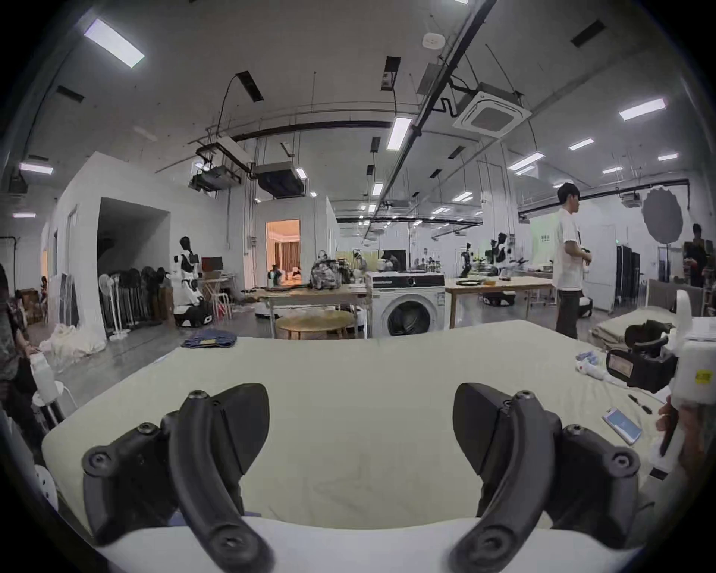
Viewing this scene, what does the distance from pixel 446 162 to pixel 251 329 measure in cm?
935.0

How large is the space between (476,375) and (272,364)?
2.530ft

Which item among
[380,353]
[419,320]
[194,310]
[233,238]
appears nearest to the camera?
[380,353]

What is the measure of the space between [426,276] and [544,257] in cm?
458.8

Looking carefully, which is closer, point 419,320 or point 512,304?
point 419,320

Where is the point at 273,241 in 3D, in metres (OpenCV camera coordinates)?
(-2.832, -1.514, 6.627)

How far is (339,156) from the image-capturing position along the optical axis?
740.1cm

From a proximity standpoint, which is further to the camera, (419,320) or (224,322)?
(224,322)

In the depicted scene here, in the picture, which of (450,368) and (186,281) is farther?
(186,281)

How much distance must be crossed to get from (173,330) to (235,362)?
3.345m

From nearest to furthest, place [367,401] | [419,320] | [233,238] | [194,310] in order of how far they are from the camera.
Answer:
1. [367,401]
2. [419,320]
3. [194,310]
4. [233,238]

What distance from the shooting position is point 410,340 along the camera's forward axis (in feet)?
3.381

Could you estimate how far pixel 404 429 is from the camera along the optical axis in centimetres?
43.1

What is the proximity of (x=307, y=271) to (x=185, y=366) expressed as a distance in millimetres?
6016

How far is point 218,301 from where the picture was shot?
12.683 feet

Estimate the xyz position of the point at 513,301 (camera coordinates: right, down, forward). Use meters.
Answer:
(3.383, 0.313, 3.851)

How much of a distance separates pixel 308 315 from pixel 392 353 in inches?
54.56

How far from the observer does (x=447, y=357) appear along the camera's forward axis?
2.625 feet

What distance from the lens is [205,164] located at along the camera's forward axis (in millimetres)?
4009

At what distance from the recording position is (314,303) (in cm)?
169.8

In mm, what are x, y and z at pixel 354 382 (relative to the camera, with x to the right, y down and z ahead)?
(-14, 319, 663)

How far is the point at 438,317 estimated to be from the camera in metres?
1.640

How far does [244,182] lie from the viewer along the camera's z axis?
5.402m
